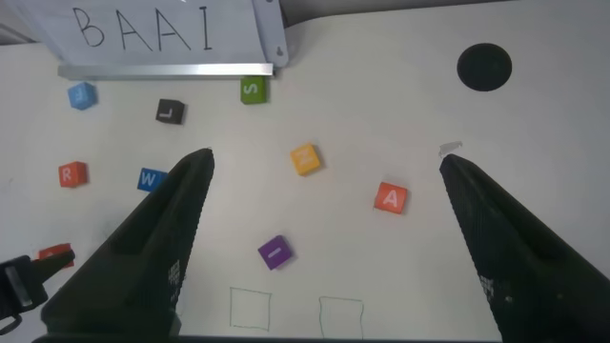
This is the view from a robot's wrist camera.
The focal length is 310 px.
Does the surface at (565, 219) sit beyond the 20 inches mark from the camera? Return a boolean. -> false
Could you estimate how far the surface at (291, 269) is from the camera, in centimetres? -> 37.2 centimetres
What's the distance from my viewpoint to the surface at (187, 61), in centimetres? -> 40.8 centimetres
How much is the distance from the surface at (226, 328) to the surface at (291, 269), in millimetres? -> 109 millimetres
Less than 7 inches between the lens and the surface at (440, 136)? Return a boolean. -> false
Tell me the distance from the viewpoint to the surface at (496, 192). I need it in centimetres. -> 9.0 centimetres
